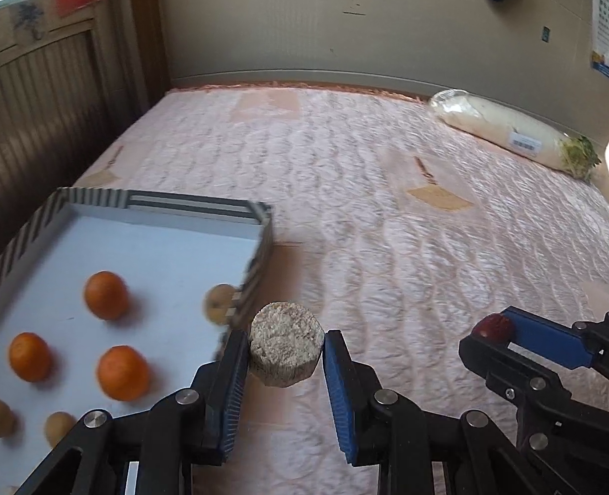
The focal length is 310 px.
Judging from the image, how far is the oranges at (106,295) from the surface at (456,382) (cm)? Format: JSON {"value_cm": 22.4}
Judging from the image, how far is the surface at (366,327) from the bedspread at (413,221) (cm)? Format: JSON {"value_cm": 12.1}
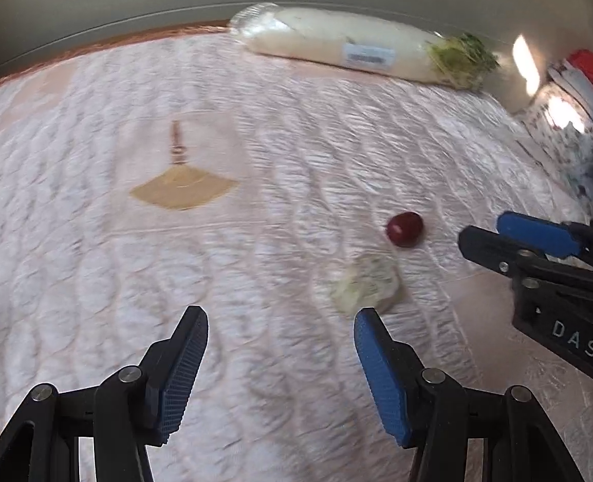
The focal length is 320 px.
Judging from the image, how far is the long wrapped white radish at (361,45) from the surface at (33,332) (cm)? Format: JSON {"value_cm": 38.5}
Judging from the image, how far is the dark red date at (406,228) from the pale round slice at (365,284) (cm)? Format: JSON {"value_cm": 4.4}
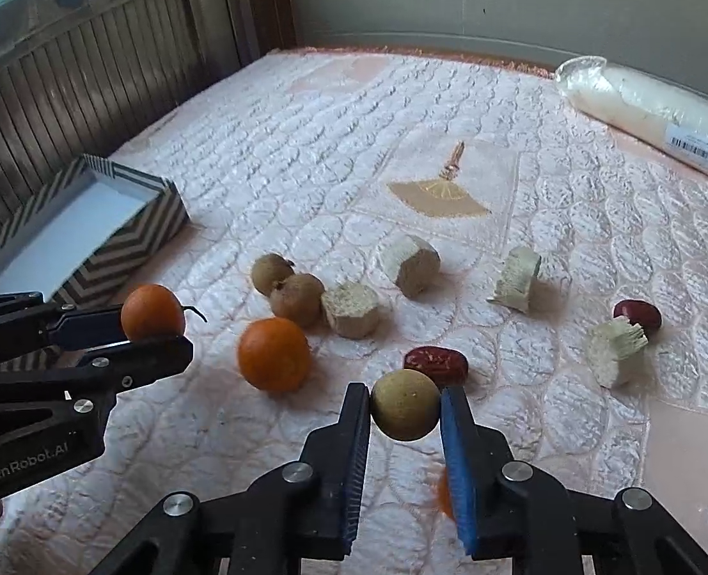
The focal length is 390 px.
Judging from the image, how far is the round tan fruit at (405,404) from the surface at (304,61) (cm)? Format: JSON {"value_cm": 57.6}
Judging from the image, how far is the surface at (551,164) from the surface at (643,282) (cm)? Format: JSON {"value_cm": 13.2}
